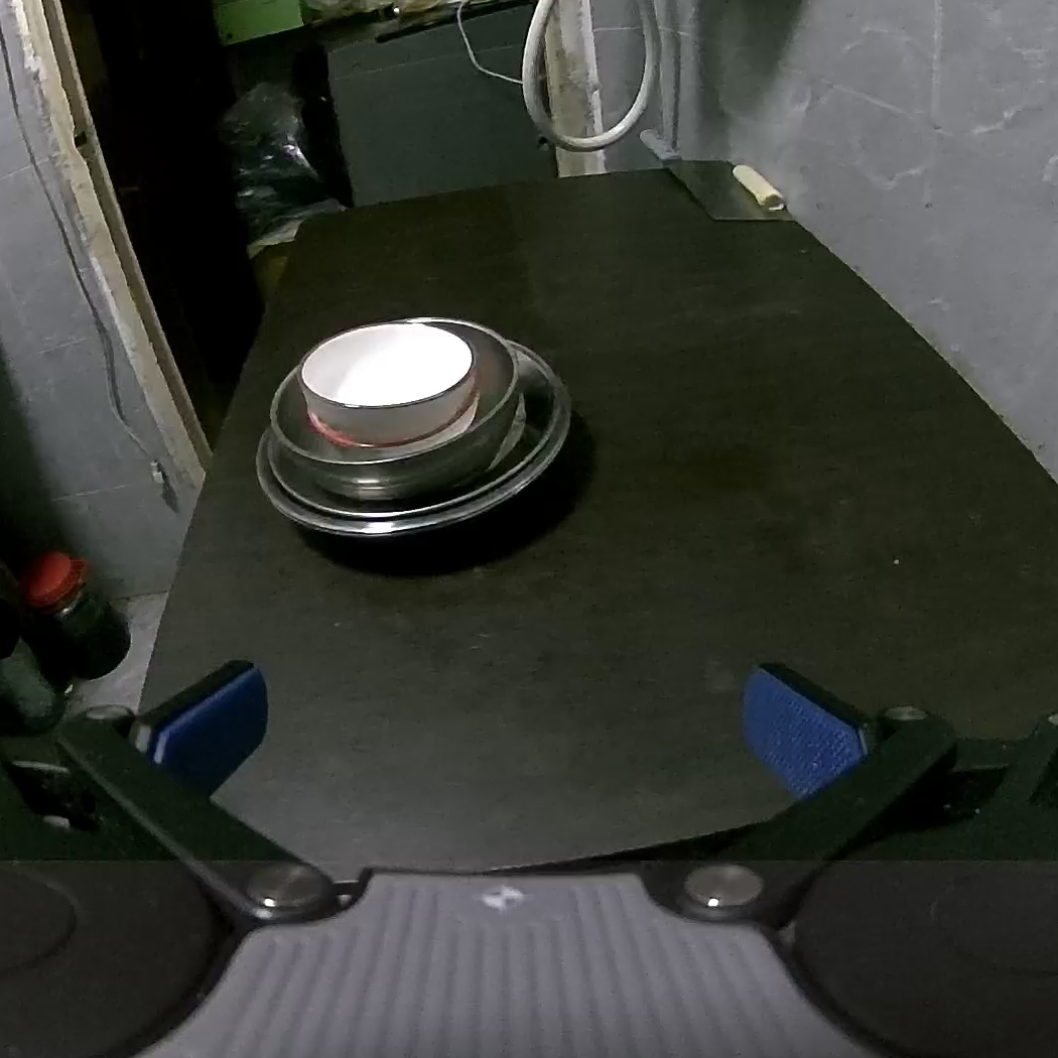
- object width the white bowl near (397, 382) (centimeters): 7.7
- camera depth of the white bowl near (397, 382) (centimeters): 33.2
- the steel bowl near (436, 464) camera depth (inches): 12.6
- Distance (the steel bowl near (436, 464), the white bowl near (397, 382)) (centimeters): 4.3
